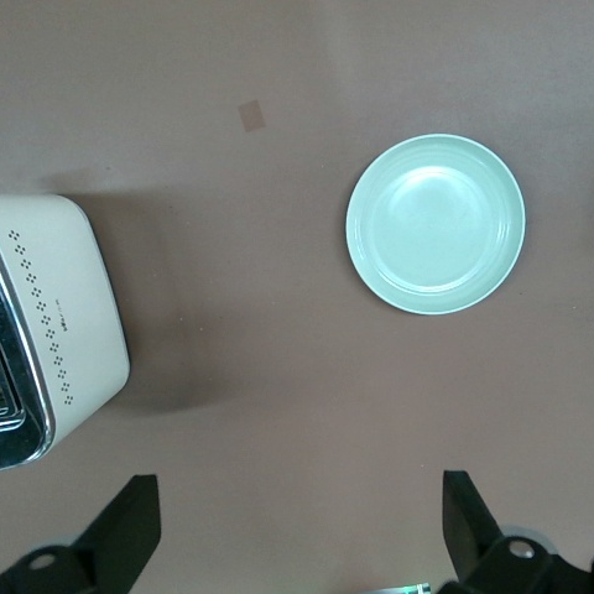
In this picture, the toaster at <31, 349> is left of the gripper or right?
left
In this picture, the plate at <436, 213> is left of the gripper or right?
right
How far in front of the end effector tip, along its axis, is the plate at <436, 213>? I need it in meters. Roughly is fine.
approx. 0.39 m
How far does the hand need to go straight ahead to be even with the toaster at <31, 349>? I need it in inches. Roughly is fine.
approx. 10 in
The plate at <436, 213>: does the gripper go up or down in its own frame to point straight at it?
up
